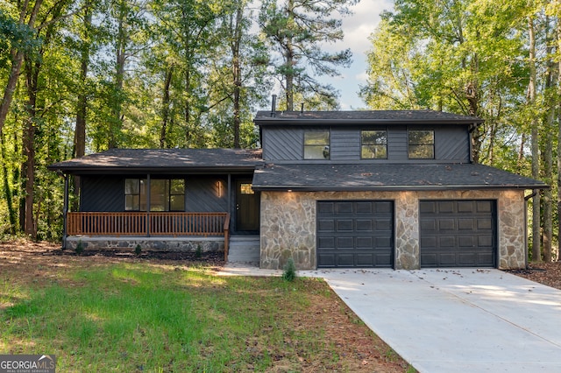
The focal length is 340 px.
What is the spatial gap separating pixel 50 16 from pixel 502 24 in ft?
63.8

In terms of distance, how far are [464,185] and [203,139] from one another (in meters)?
15.9

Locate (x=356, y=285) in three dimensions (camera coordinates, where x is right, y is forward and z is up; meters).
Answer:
(1.80, 8.02, -2.34)

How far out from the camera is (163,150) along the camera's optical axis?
1511 cm

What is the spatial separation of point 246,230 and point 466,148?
8.95 metres

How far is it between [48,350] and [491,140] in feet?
66.5

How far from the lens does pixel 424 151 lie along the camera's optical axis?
12.6 meters

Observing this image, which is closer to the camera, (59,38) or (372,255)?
(372,255)

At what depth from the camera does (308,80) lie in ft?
68.8

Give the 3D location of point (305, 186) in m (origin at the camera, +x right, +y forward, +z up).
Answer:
(0.71, 9.57, 0.01)

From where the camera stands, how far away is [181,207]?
13.7m

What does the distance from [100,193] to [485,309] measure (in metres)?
13.3

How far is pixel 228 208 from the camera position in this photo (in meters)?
12.7

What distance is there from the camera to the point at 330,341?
4.61 m

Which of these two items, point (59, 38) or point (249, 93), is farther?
point (249, 93)

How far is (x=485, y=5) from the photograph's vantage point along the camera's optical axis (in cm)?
1351

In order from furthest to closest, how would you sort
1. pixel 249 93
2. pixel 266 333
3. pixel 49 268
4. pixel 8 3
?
pixel 249 93 > pixel 8 3 > pixel 49 268 > pixel 266 333

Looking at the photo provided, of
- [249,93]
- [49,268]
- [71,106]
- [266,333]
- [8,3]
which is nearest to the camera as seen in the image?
[266,333]

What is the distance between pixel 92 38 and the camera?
1512cm

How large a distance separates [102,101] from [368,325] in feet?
52.4

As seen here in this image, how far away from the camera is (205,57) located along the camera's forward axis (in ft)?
69.6

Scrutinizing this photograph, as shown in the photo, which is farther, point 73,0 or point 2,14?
point 73,0

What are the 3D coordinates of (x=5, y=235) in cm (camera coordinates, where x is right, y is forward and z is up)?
(-1371, 1684, -243)
